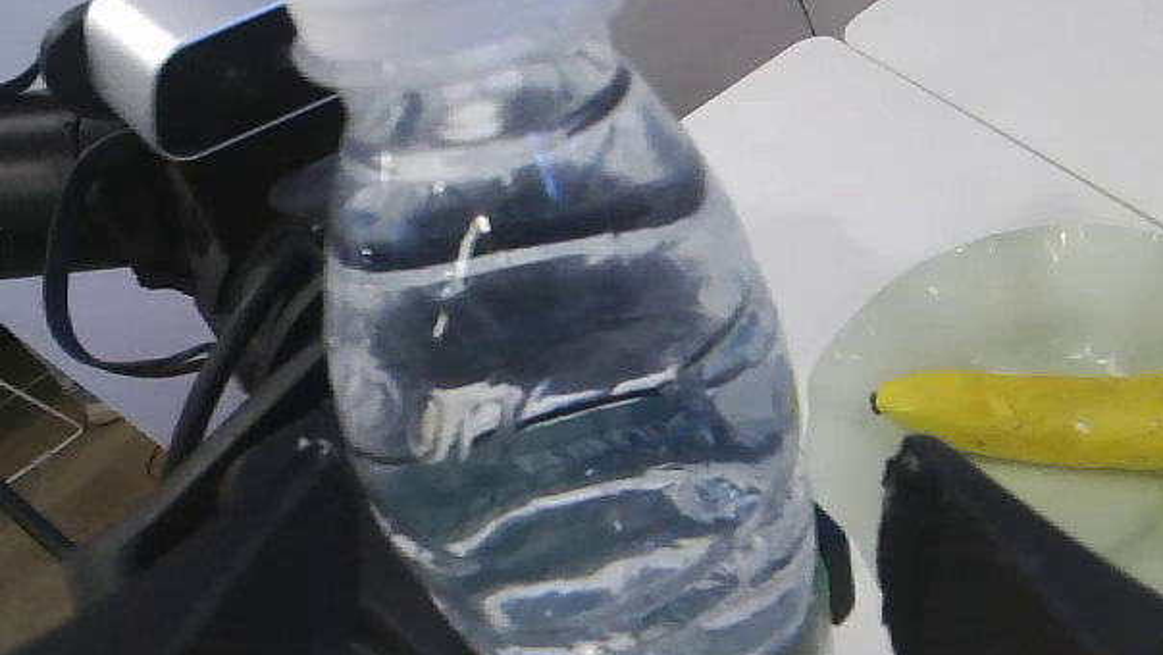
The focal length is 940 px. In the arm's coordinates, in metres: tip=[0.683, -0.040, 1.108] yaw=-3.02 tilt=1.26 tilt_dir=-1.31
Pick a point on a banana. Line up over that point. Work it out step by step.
Banana: at (1162, 420)
Going straight down, the gripper lands: below the image
Offset right in the image ≈ 0.129 m
Offset up in the image ≈ 0.174 m
Image right, in the arm's axes = (cos(yaw), sin(yaw)) = (cos(-3.02), sin(-3.02)) = (-0.993, -0.121)
Image up, in the arm's axes = (-sin(yaw), cos(yaw)) = (0.121, -0.993)
Move = offset right · image right + offset up · image up = 0.129 · (-0.993, -0.121) + 0.174 · (0.121, -0.993) = (-0.107, -0.188) m
New position = tip + move = (0.683, -0.040) + (-0.107, -0.188) = (0.576, -0.228) m
Length of the move = √((-0.107)² + (-0.188)²) = 0.216 m
Lined up already (within 0.02 m)? 0.216 ≥ 0.02, so no
